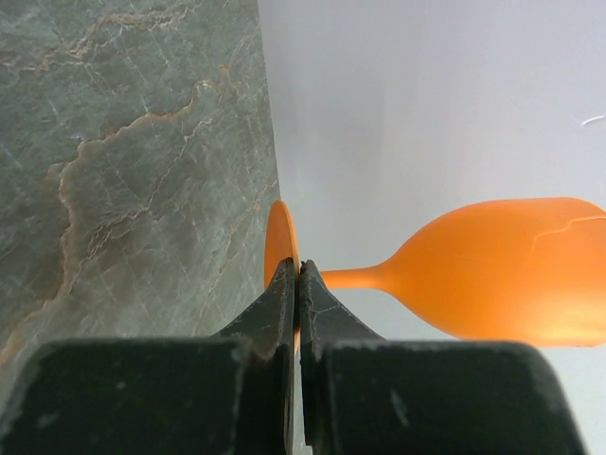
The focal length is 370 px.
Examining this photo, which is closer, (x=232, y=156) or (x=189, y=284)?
(x=189, y=284)

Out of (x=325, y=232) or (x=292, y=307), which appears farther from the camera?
(x=325, y=232)

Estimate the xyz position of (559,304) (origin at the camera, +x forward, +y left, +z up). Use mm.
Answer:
(165, -115, -34)

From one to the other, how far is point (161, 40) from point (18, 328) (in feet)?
0.472

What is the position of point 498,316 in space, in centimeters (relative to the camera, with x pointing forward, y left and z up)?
(16.7, -8.9, -4.0)

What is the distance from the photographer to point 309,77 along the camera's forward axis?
34.2 cm

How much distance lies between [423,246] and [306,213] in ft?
0.731

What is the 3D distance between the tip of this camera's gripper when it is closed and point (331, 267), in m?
0.263

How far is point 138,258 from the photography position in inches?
6.79

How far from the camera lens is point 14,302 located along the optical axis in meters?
0.120

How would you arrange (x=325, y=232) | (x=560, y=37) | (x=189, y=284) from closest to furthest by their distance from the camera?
1. (x=189, y=284)
2. (x=560, y=37)
3. (x=325, y=232)

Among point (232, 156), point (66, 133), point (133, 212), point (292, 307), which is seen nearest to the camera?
point (292, 307)

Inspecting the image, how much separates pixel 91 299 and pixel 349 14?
0.295 meters

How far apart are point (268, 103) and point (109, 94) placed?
17.2cm

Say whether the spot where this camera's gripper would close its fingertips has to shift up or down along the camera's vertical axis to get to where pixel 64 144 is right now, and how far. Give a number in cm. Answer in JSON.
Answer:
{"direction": "up", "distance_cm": 4.8}

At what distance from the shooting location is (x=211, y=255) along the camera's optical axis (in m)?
0.232

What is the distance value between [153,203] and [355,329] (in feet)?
0.445

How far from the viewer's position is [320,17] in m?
0.320

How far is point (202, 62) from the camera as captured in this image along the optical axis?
0.218m

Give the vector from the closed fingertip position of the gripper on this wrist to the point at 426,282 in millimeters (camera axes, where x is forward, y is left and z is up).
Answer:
(25, -60, -9)

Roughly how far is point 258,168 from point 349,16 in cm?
15.4

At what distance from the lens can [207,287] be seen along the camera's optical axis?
0.228 m

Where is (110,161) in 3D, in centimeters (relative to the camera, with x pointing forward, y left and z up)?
(15.5, 8.1, 2.8)

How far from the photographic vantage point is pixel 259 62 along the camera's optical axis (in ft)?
0.965

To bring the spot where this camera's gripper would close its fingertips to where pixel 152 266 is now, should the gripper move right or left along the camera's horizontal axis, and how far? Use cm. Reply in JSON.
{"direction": "left", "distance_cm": 7.2}

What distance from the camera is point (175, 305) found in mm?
199

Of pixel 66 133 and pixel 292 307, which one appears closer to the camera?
pixel 292 307
